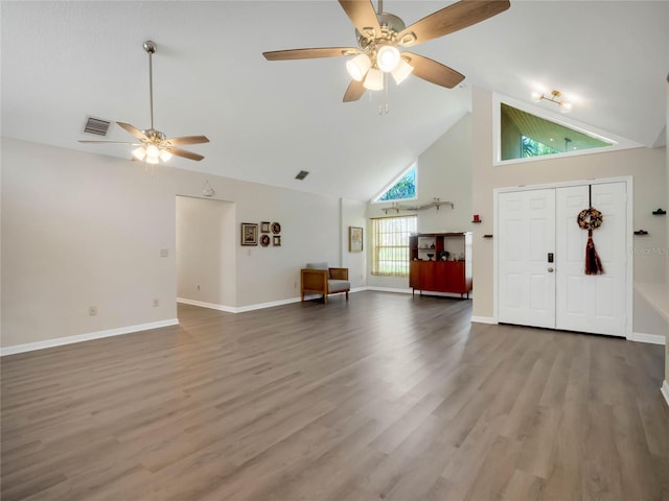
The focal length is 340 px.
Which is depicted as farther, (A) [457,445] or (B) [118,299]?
(B) [118,299]

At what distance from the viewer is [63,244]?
454 cm

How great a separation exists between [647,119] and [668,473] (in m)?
3.51

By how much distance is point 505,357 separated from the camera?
3.83 m

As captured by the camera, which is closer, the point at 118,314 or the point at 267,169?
the point at 118,314

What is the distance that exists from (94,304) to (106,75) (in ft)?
9.95

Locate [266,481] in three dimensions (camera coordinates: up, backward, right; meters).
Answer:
(-1.24, -1.82, -0.37)

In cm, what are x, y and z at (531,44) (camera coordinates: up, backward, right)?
(199, -329, 190)

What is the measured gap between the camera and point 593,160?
4734 millimetres

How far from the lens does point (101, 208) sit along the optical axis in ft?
16.1

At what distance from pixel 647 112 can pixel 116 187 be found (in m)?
6.62

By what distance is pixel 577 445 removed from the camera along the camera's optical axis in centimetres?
215

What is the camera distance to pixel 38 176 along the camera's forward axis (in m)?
4.35

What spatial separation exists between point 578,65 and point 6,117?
6117mm

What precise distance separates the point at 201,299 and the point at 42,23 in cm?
540

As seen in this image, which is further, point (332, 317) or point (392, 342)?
point (332, 317)

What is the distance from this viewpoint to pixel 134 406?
2732 millimetres

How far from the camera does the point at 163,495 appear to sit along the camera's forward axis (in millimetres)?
1724

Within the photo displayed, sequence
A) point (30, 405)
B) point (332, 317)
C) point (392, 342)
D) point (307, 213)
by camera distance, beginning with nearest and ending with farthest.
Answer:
point (30, 405)
point (392, 342)
point (332, 317)
point (307, 213)

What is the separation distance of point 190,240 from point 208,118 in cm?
344

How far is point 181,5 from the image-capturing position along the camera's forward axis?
315 centimetres

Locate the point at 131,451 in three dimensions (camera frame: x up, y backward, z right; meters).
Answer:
(-1.25, -2.12, -1.26)

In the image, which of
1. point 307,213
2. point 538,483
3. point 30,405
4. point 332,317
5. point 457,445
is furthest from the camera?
point 307,213
